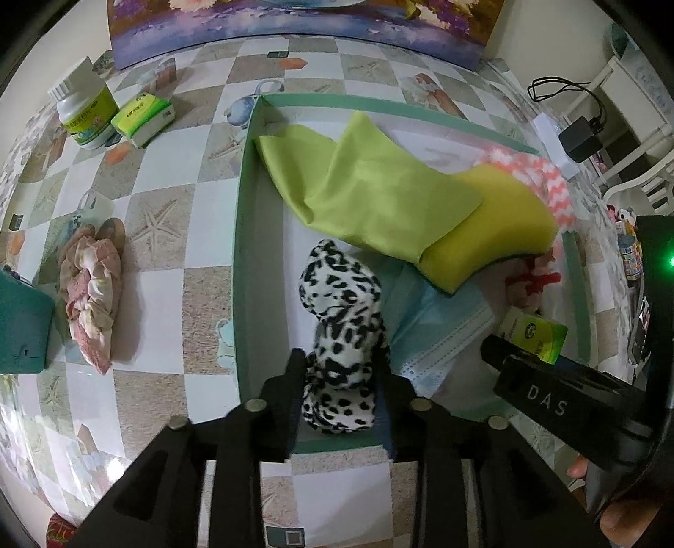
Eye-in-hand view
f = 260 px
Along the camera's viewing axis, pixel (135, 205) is 15.1 cm out.
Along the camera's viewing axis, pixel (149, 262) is 14.3 cm out.
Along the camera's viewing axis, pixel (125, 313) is 13.1 cm out.
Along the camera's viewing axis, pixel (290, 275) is 15.2 cm out.
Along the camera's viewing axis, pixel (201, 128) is 17.8 cm out.
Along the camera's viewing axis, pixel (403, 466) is 12.9 cm out.
